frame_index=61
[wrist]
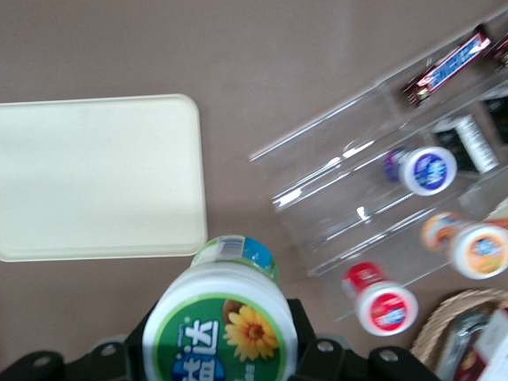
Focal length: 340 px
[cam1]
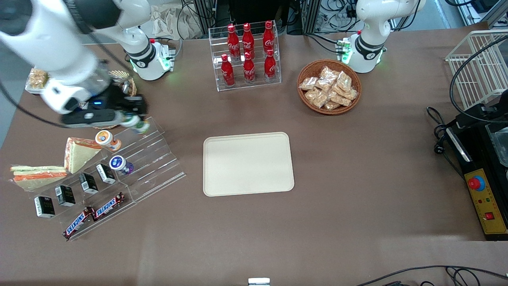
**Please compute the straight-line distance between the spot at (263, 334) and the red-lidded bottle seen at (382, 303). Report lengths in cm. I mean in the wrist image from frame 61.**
about 27.6 cm

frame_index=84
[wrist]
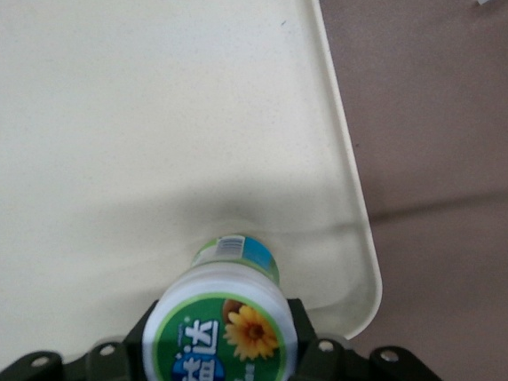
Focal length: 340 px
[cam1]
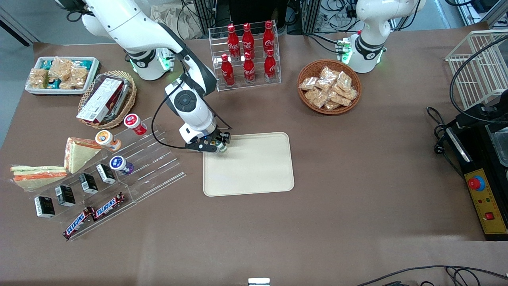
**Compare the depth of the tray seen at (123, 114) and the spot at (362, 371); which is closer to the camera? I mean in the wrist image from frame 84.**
the spot at (362, 371)

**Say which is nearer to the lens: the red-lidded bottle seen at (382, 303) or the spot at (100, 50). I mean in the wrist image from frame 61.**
the red-lidded bottle seen at (382, 303)

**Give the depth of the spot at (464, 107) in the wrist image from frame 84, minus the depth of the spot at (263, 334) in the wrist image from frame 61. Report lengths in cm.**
6.4 cm

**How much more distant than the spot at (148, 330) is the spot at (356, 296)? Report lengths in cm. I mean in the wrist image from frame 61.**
about 26.3 cm

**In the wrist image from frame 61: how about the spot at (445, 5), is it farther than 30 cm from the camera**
yes

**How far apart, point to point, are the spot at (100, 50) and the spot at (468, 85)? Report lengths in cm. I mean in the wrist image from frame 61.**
about 58.6 cm

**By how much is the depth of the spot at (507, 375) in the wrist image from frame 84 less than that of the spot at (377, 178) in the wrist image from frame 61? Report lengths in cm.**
36.2 cm

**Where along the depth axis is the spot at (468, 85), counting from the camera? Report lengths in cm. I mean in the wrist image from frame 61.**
about 53.8 cm

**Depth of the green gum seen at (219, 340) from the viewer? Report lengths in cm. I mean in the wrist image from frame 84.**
about 11.9 cm

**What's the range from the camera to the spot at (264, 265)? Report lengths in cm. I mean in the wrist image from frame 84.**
about 16.7 cm

